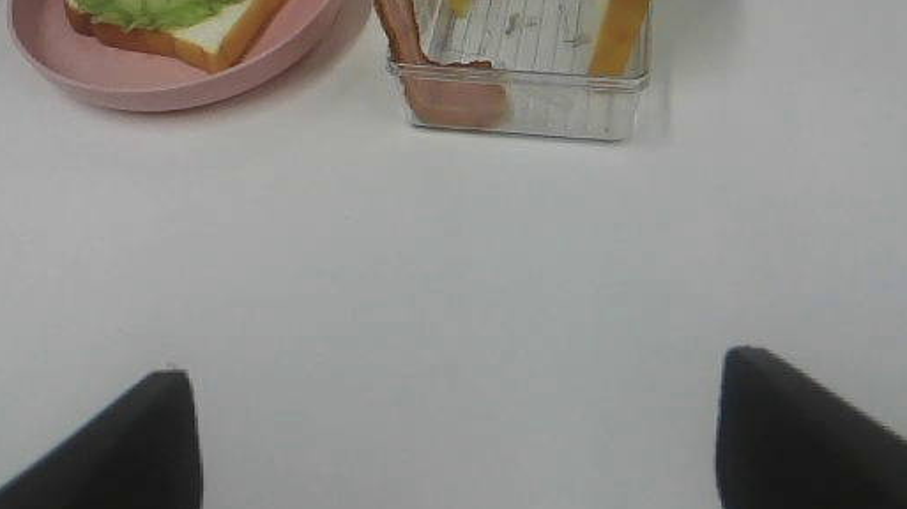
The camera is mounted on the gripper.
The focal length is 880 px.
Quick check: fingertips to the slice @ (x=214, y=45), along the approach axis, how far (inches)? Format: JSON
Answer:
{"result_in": 15.8}
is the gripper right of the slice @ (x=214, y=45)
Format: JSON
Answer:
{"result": true}
